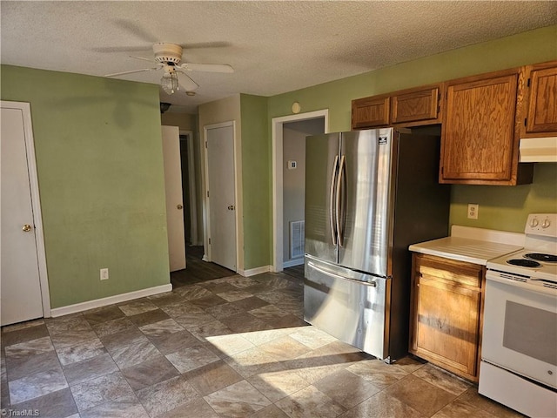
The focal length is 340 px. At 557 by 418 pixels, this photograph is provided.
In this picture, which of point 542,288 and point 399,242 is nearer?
point 542,288

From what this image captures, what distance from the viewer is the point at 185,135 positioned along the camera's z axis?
20.0 feet

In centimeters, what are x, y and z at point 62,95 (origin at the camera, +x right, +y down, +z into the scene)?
(-208, -109, 331)

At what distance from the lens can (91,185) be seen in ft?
11.6

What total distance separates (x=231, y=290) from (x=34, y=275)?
6.57ft

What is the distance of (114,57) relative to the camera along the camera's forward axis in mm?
2893

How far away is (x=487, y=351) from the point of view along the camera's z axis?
2180 millimetres

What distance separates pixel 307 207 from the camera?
312cm

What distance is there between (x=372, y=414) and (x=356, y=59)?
2.71 meters

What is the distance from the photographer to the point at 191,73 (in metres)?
3.42

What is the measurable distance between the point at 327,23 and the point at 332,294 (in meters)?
2.07

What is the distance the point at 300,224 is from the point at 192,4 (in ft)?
11.8

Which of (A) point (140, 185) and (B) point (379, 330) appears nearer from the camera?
(B) point (379, 330)

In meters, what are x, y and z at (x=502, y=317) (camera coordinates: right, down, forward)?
(1.36, 0.66, 2.09)

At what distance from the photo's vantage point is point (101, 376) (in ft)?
8.10

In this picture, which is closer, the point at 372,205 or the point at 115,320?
the point at 372,205

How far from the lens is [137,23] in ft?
7.20

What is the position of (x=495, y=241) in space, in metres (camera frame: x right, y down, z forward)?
(1.65, 0.25, 2.62)

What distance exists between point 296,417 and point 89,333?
2.10 metres

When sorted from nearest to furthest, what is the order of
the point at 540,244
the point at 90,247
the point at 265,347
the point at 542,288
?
the point at 542,288 < the point at 540,244 < the point at 265,347 < the point at 90,247

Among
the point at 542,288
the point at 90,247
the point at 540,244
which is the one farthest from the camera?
the point at 90,247

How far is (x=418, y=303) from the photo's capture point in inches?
102

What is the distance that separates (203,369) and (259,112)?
3.23 metres
